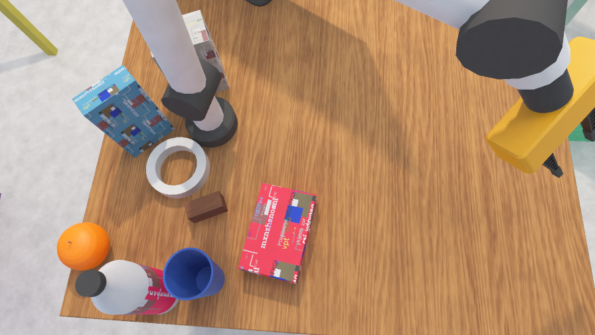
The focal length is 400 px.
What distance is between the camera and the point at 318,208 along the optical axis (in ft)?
2.286

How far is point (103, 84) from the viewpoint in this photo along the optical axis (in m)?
0.609

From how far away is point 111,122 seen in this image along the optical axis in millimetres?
641

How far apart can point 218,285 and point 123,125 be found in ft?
1.000

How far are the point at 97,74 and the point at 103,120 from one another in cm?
152.8

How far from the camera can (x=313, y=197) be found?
66.0 centimetres

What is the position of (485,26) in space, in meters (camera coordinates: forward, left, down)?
(0.282, -0.132, -0.099)

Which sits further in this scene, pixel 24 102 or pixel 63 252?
pixel 24 102

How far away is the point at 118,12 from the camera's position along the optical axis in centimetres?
207.2

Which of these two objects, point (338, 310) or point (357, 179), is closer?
point (338, 310)

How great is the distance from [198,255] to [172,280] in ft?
0.165

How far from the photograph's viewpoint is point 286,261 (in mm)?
628

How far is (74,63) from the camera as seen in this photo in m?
1.981

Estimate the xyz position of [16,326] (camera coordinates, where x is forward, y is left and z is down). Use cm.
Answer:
(157.0, 109.7, 61.9)

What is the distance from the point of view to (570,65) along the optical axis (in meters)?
0.390

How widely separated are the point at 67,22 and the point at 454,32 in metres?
2.026

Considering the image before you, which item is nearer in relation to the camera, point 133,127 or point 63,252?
point 63,252
